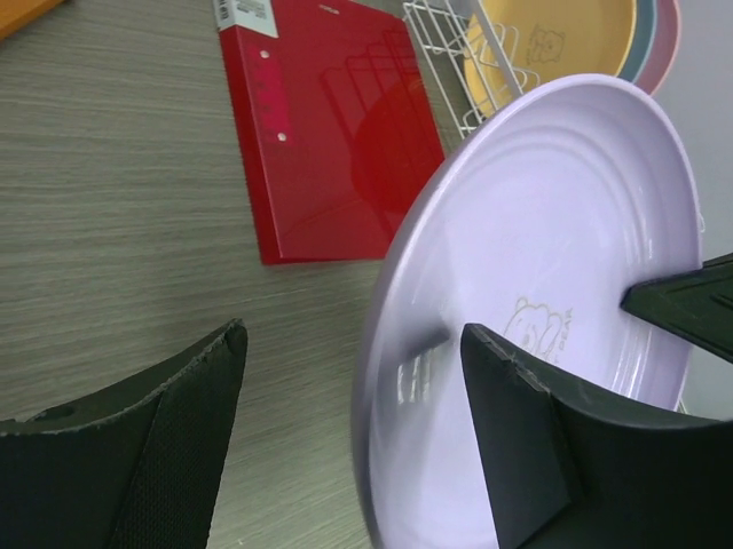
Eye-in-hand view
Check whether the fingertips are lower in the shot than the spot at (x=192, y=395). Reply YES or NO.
NO
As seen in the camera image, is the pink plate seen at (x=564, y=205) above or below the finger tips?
above
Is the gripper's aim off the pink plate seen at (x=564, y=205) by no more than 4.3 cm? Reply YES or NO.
NO
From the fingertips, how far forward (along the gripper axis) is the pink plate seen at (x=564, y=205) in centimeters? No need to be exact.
5 cm
